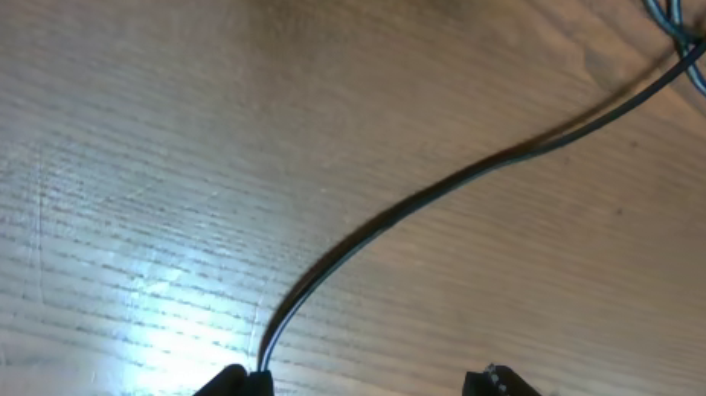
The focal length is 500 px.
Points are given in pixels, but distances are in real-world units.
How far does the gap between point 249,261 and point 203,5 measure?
0.099 m

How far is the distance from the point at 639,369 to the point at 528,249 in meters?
0.127

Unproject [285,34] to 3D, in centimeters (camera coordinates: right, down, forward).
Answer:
(-2.5, -6.0, 18.6)

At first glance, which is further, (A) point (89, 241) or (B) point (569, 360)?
(B) point (569, 360)

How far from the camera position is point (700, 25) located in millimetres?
229

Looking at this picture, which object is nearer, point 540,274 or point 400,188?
point 400,188

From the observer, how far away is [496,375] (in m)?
0.081

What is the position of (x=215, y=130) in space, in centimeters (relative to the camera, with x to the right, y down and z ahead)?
(-5.2, -2.5, 19.0)

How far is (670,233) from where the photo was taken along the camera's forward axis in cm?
26.2

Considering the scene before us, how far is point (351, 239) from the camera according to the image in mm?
217

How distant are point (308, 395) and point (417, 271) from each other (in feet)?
0.262

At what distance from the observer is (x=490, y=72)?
0.210 metres

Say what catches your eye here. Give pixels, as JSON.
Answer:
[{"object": "black cable", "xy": [467, 175]}]

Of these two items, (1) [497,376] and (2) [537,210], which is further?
(2) [537,210]

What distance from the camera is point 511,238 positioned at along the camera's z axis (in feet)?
0.780

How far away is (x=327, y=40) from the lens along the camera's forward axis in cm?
19.0

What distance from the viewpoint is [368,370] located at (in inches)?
9.46

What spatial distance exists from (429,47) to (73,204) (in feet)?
0.487
